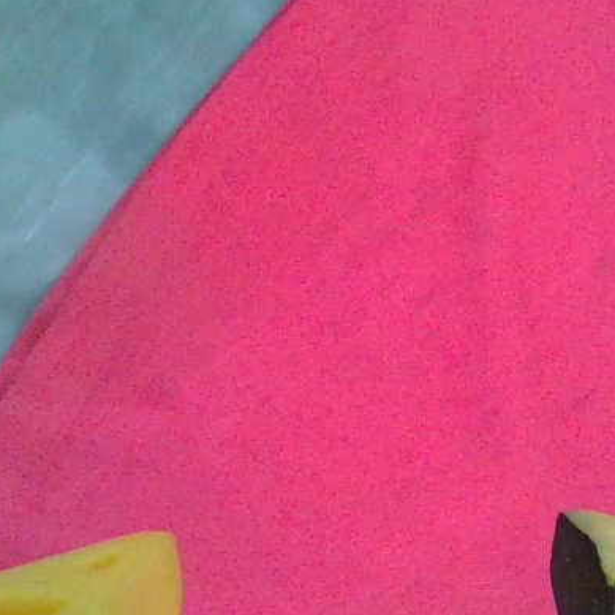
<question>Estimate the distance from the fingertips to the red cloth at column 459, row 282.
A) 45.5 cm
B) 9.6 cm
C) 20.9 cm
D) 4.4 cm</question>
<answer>C</answer>
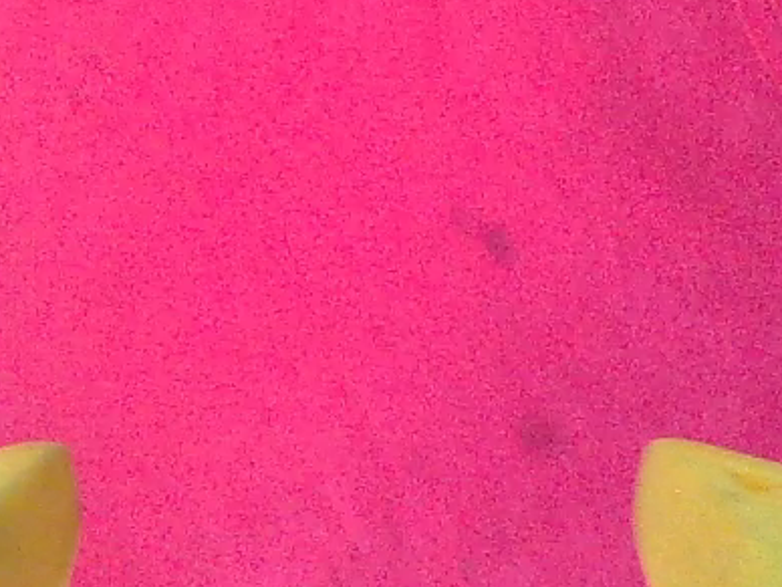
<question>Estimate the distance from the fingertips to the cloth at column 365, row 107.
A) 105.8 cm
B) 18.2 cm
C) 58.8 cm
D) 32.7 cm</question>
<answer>B</answer>
